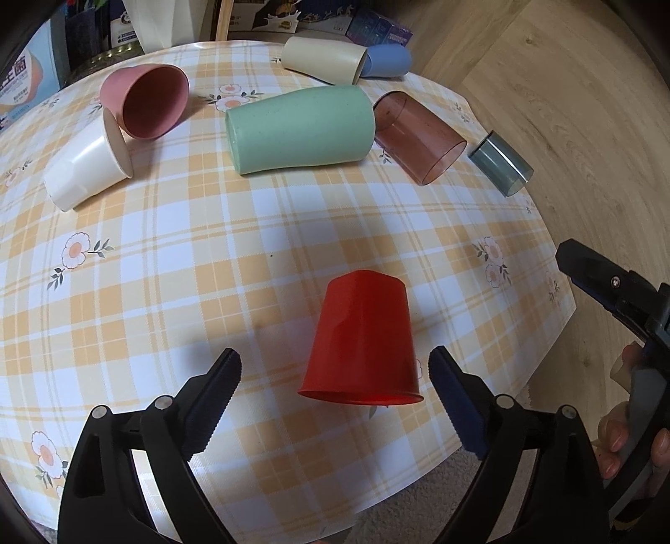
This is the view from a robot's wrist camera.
In this image, the depth of pixel (x=282, y=228) is roughly 0.18 m.
From the lens, pixel (x=395, y=181) is about 0.24 m away.
Out of pixel (x=271, y=180) and pixel (x=498, y=329), closest to the camera is pixel (x=271, y=180).
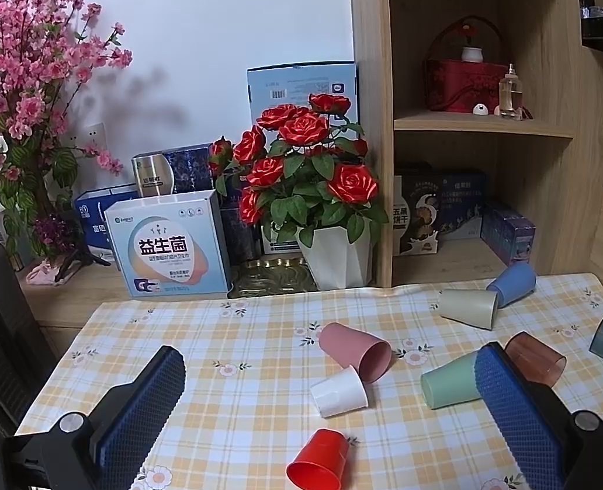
In this image, the depth of pixel (x=400, y=98) is roughly 0.88 m.
From the lens, pixel (x=397, y=106) is about 0.89 m away.
Out of pixel (x=179, y=476) and pixel (x=588, y=319), closest to the camera is pixel (x=179, y=476).
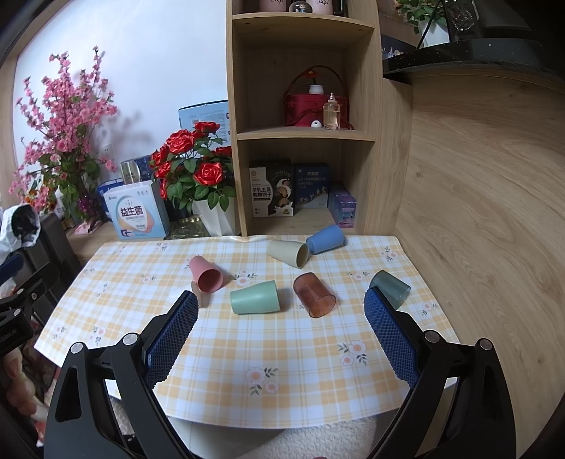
In this image, the depth of pixel (x=268, y=299) is roughly 0.45 m.
From the lens, pixel (x=204, y=104) is about 0.74 m away.
Out of pixel (x=190, y=365) and pixel (x=426, y=227), closest to the camera is pixel (x=190, y=365).
